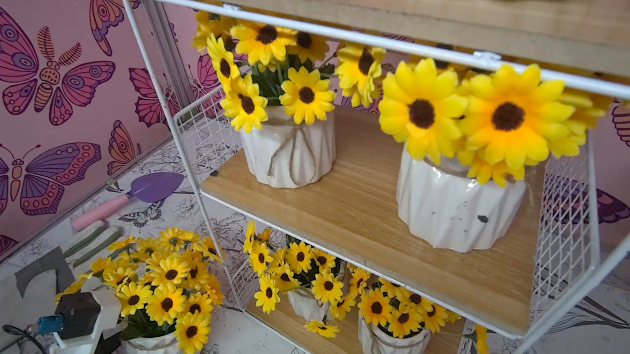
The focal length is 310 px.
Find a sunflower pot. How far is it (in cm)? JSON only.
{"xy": [288, 151], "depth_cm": 26.8}
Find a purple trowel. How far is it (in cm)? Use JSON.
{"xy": [154, 186], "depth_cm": 66.3}
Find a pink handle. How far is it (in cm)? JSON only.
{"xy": [105, 210], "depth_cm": 61.5}
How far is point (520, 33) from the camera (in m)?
0.110
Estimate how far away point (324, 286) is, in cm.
36.0
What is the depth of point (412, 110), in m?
0.130
